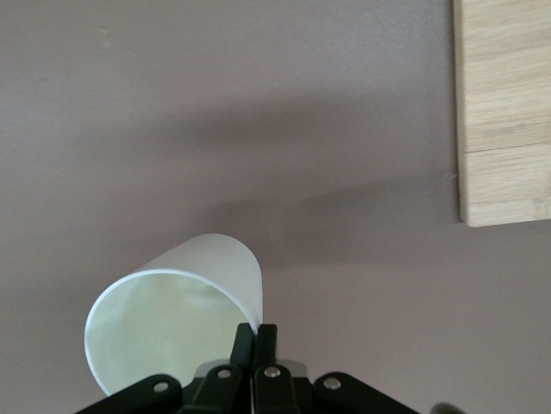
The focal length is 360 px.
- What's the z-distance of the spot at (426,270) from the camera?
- 28.6 cm
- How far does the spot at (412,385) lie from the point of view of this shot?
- 32.4 cm
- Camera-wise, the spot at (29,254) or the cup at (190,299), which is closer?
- The cup at (190,299)
